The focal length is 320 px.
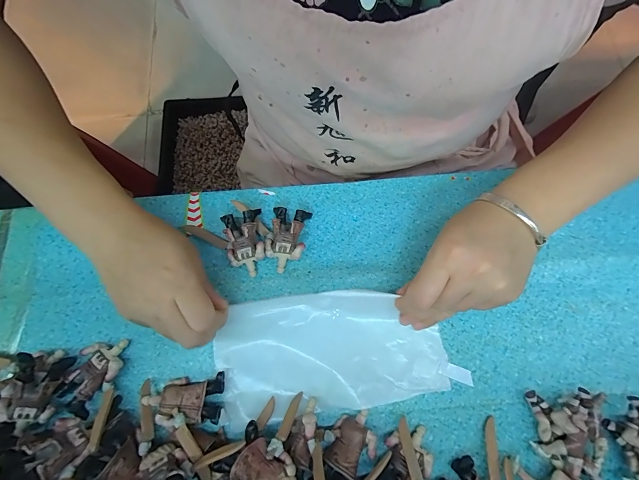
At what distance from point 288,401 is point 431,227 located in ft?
0.662

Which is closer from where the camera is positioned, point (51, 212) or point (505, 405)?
point (51, 212)

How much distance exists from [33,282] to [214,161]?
2.779 feet

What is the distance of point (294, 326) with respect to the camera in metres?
0.284

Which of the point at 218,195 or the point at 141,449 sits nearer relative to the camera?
the point at 141,449

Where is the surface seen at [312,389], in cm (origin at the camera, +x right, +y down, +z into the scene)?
(-0.6, 12.4, 27.1)

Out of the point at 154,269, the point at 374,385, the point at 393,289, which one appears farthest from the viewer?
the point at 393,289

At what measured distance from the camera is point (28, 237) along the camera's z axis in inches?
12.18

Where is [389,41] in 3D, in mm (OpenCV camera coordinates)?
(41, -114, 186)

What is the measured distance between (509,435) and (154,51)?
154.3 cm

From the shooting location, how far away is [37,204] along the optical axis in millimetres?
232

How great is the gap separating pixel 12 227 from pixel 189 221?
0.169m

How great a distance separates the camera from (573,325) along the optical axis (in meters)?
0.283

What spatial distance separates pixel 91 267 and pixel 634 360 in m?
0.487

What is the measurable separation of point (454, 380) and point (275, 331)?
0.158 meters

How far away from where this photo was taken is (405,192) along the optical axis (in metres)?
0.323

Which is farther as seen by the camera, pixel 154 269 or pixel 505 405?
pixel 505 405

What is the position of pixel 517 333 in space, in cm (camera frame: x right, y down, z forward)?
(17.3, 8.2, 28.2)

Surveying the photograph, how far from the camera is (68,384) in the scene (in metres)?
0.264

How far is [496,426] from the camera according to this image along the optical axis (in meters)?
0.260

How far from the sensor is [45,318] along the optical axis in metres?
0.292

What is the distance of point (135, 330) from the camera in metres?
0.290

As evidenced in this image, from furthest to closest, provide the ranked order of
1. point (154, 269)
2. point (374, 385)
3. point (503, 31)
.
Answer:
point (374, 385), point (154, 269), point (503, 31)
